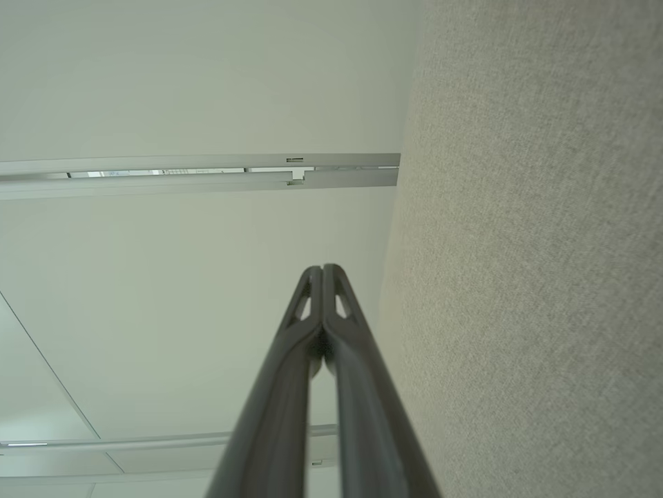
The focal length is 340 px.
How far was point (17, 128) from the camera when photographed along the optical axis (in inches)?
24.00

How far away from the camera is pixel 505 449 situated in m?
0.206

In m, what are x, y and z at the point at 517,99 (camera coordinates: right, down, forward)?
(0.101, -0.081, 0.189)

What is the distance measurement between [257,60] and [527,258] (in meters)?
0.593

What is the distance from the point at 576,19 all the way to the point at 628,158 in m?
0.069

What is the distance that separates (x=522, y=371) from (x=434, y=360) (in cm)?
11.4

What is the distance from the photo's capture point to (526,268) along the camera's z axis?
186 millimetres

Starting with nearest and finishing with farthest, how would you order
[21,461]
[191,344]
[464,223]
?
[464,223] → [191,344] → [21,461]

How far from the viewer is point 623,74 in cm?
13.0

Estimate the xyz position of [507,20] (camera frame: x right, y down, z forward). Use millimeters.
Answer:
(100, -129, 194)

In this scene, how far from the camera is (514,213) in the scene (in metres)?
0.193

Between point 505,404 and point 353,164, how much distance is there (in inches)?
23.51

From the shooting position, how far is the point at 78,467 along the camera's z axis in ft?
4.169

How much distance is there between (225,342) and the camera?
978mm

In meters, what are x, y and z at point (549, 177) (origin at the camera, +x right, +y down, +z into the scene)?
(0.105, -0.034, 0.168)

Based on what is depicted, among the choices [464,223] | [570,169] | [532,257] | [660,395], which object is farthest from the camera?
[464,223]

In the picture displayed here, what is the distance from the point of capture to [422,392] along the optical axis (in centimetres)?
32.8

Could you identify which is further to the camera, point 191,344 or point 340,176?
point 191,344

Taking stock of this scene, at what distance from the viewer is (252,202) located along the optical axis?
747 mm

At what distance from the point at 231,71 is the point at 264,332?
0.671 m

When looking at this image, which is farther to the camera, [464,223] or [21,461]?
[21,461]

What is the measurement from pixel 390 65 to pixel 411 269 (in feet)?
1.509

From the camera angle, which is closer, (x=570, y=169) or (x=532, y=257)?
(x=570, y=169)
